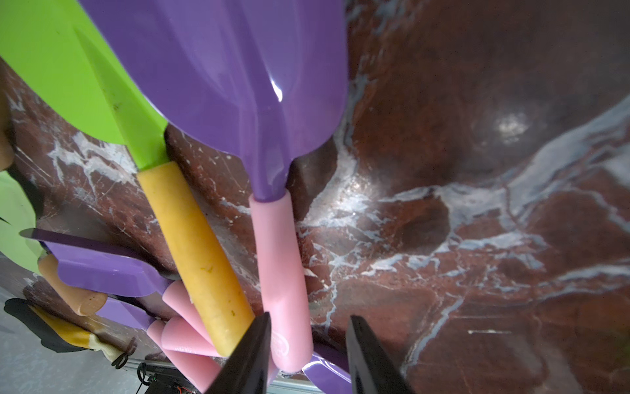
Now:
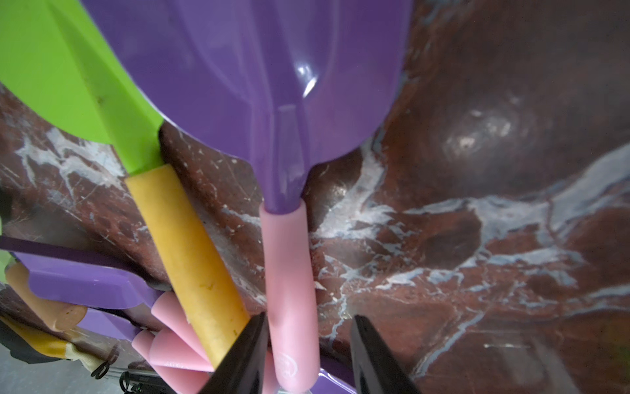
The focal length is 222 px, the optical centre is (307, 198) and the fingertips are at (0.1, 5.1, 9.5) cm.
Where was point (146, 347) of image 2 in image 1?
[158, 332]
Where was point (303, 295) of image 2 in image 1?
[293, 277]
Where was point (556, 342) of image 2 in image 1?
[534, 327]
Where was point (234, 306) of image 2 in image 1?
[232, 289]
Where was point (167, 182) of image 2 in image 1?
[172, 176]
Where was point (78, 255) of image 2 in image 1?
[99, 246]
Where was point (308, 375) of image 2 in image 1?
[301, 355]
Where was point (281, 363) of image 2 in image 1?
[274, 342]
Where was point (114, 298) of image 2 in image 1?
[130, 287]
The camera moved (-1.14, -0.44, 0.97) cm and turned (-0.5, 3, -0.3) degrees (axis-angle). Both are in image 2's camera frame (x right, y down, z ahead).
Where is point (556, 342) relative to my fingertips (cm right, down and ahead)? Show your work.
In image 1: (534, 327)
Lens distortion: small
With the camera's turn undone = (534, 327) rotated by (0.5, -3, 0.3) degrees = (510, 319)
Shift in x = 510 − 556 = -46 px
Pixels from centre = 510 − 307 = 203 px
Depth = (focal length × move right − pixels from centre × move ahead) ÷ shift = (222 × (-1.14) − 203 × 0.97) ÷ (-46) = (-253.08 − 196.91) ÷ (-46) = -449.99 ÷ (-46) = 9.8 cm
Right of the camera ≈ 11.0 cm
Down from the camera ≈ 5.9 cm
Offset = (right, down, depth) − fingertips = (11.0, 5.9, 9.8) − (0.1, 5.1, 9.5) = (10.9, 0.8, 0.3) cm
Between the fingers? no
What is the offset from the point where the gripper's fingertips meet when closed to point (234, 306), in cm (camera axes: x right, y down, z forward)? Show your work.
In image 1: (232, 289)
Lens distortion: small
With the camera's turn undone = (232, 289) rotated by (0.5, -3, 0.3) degrees = (219, 288)
Shift in y = 288 − 306 = -18 px
Pixels from centre = 288 − 198 = 90 px
Depth = (focal length × move down − pixels from centre × move ahead) ÷ shift = (222 × (-0.44) − 90 × 0.97) ÷ (-18) = (-97.68 − 87.3) ÷ (-18) = -184.98 ÷ (-18) = 10.3 cm
Right of the camera ≈ -3.4 cm
Down from the camera ≈ 4.7 cm
Offset = (right, down, depth) − fingertips = (-3.4, 4.7, 10.3) − (0.1, 5.1, 9.5) = (-3.5, -0.4, 0.8) cm
Between the fingers? maybe
